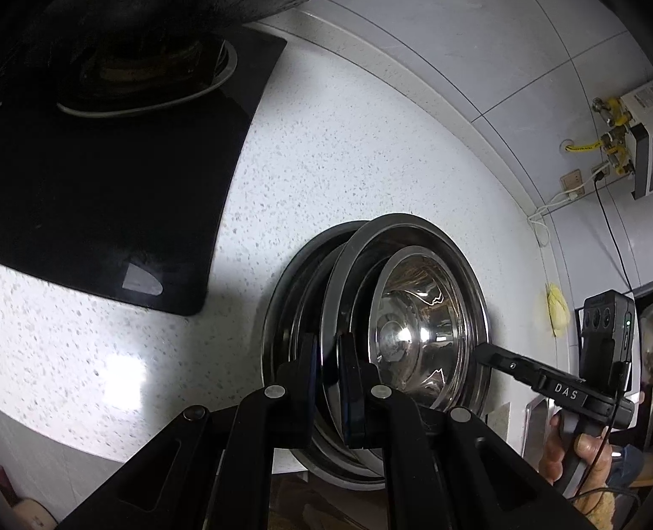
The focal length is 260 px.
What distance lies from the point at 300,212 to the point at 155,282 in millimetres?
116

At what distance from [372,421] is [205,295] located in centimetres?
11.5

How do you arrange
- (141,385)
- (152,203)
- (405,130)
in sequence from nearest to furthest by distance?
1. (141,385)
2. (152,203)
3. (405,130)

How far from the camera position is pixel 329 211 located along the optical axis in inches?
8.30

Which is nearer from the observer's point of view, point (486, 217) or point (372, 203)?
point (372, 203)

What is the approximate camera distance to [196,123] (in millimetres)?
166

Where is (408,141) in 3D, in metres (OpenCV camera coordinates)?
(0.119, -0.180, 0.336)

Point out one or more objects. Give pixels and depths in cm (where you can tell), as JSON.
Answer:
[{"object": "counter", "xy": [365, 137], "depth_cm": 27.9}, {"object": "yellow cloth", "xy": [557, 307]}, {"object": "black glass hob", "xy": [113, 193]}, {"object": "small steel bowl", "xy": [422, 328], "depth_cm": 20.1}, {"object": "steel plate", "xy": [357, 259], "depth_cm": 14.1}]

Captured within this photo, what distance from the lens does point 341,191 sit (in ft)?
0.74

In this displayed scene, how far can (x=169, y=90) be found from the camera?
151mm

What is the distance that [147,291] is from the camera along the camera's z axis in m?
0.12

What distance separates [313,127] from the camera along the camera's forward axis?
0.24m

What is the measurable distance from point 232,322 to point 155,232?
72 mm

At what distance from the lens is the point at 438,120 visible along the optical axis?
0.46 meters

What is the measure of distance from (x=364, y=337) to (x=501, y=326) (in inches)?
12.92

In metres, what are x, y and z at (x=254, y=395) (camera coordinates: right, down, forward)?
(-0.022, 0.040, 0.072)

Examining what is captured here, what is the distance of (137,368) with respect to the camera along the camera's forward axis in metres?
0.11

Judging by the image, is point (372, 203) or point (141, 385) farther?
point (372, 203)
